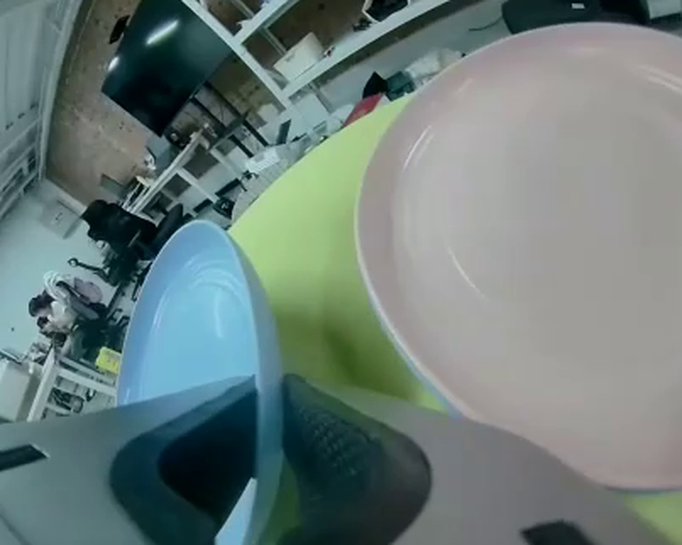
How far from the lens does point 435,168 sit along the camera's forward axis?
16.4 cm

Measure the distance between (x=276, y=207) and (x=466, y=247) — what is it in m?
0.215

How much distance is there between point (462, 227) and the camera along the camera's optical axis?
140 millimetres

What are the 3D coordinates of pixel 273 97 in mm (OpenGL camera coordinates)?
(-521, 1506, -1842)

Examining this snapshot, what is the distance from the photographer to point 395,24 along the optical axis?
968 millimetres

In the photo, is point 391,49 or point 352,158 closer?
point 352,158

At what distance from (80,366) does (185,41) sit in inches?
116.88

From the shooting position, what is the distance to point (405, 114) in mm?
169

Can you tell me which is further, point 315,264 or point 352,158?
point 352,158

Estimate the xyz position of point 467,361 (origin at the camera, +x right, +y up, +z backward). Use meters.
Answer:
(0.052, -0.036, -0.101)

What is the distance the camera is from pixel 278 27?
52.81 inches

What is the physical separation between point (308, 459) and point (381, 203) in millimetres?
137

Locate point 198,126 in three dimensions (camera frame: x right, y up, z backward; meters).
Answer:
(-1.341, 1.450, -1.996)

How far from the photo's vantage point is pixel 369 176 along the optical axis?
0.514 ft

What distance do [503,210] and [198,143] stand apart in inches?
104.78

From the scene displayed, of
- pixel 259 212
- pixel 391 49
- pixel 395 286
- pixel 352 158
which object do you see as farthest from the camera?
pixel 391 49

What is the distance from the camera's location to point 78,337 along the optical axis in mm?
1796

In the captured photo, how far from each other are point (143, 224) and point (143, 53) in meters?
1.569

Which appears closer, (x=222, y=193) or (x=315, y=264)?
(x=315, y=264)

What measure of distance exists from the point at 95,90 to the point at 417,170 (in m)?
3.424

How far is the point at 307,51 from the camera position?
1.131 m

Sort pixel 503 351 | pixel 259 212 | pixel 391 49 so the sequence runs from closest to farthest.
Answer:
pixel 503 351 → pixel 259 212 → pixel 391 49

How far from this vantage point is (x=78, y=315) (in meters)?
1.813
